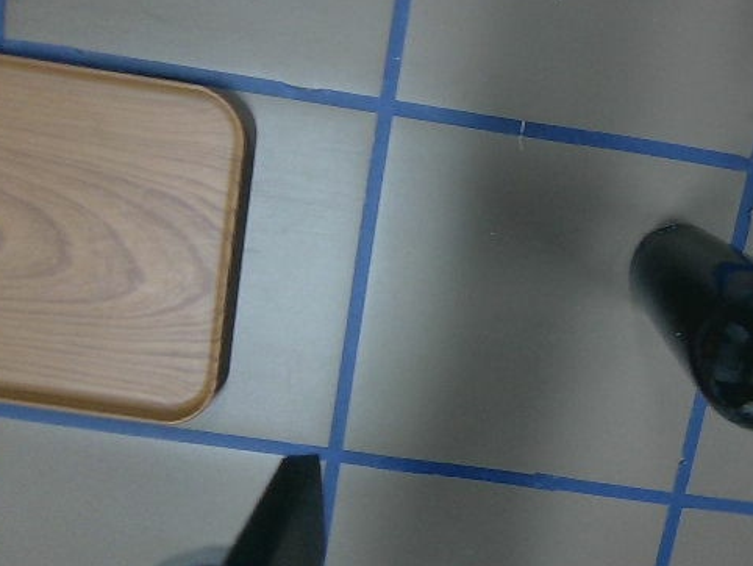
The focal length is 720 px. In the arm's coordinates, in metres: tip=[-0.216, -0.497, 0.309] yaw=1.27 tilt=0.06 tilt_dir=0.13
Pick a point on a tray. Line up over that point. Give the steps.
Tray: pixel (114, 174)
Going straight down, the gripper lands at: (489, 219)
Offset right in the picture: about -0.236 m
Offset up in the picture: about 0.032 m
Picture right, in the arm's axes = (cos(yaw), sin(yaw)) = (cos(1.27), sin(1.27)) = (0.296, 0.955)
Picture up, in the arm's axes = (-sin(yaw), cos(yaw)) = (-0.955, 0.296)
Move = offset right * picture right + offset up * picture up = -0.236 * (0.296, 0.955) + 0.032 * (-0.955, 0.296) = (-0.100, -0.216) m
New position = tip + move = (-0.216, -0.497) + (-0.100, -0.216) = (-0.316, -0.713) m
Length of the move = sqrt((-0.100)^2 + (-0.216)^2) = 0.238 m
Already lined up (within 0.02 m)? 0.238 >= 0.02, so no
